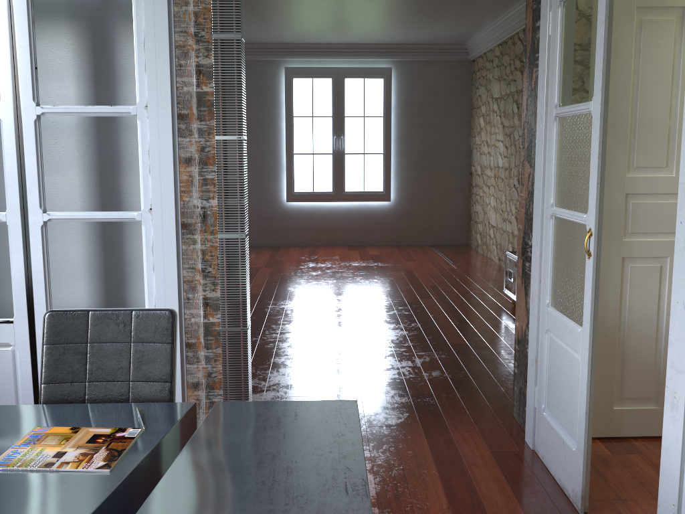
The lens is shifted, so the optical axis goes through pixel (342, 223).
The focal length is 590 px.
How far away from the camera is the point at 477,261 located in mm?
7794

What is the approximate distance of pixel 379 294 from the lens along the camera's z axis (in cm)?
600

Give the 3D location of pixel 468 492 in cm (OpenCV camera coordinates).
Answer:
(53, 113, 250)

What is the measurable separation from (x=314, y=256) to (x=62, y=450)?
6.65 m

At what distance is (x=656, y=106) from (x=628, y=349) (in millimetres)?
1173

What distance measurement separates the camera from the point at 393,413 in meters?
3.26

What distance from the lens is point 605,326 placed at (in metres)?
2.88

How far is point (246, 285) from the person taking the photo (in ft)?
8.05

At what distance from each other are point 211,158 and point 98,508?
144 cm

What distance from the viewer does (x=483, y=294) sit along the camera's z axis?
5.96 meters

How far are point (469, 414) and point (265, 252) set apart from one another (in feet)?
18.4

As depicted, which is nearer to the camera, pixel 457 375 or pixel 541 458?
pixel 541 458

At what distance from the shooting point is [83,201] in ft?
9.14

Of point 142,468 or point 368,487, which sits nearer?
point 368,487

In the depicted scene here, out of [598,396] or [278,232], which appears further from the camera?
[278,232]

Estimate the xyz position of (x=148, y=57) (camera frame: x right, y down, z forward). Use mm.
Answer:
(-773, -665, 2364)

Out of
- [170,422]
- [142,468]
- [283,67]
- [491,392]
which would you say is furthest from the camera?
[283,67]

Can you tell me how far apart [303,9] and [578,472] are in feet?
18.3

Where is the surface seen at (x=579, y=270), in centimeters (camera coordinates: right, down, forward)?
(95, 18, 237)

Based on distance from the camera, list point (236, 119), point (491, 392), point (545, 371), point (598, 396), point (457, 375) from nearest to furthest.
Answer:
1. point (236, 119)
2. point (545, 371)
3. point (598, 396)
4. point (491, 392)
5. point (457, 375)

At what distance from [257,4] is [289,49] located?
7.64 ft

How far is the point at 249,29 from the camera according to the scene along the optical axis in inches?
301

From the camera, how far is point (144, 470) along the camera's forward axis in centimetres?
151
